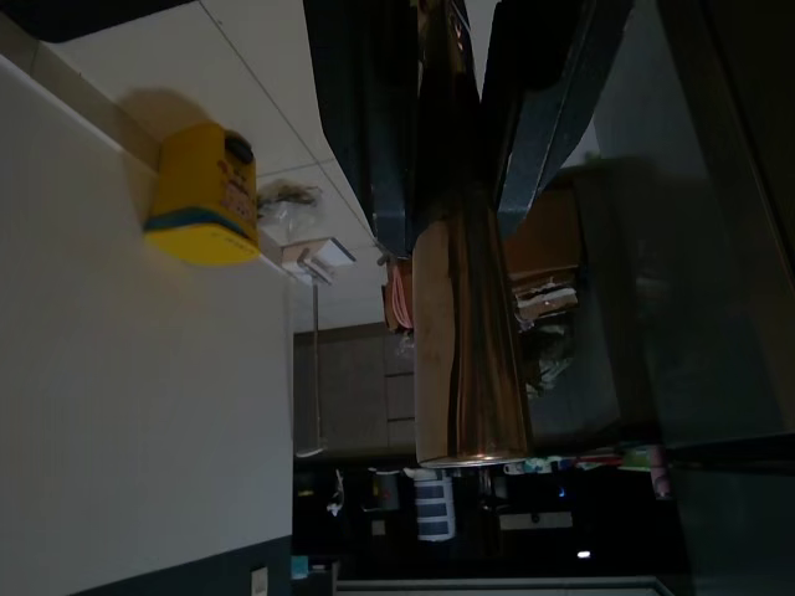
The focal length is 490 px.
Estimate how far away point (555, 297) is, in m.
1.225
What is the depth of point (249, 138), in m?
1.044
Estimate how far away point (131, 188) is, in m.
0.964
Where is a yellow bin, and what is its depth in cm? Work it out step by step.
Location: (203, 217)
Edge pixels: (156, 196), (254, 192)
Span in pixels = √((254 − 156)² + (196 − 192)²) = 98 px
Real span ≈ 19.4 cm
Distance = focal length × real span ÷ span in pixels = 490 × 19.4 ÷ 98 = 97.0 cm
